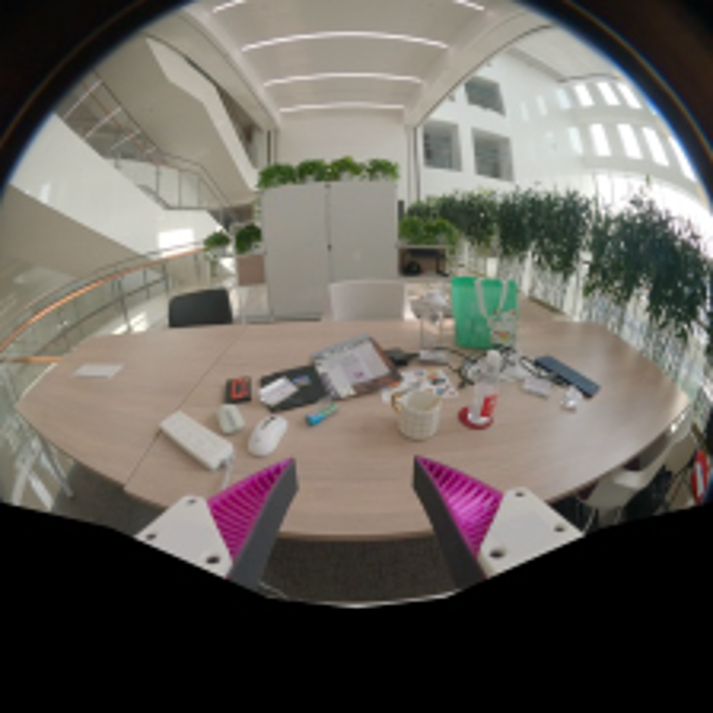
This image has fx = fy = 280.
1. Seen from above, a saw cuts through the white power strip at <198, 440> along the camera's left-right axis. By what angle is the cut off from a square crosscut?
65°.
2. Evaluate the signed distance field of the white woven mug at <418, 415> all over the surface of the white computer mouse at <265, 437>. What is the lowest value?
9 inches.
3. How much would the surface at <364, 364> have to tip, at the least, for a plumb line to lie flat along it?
75°.
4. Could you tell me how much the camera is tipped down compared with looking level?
27°.
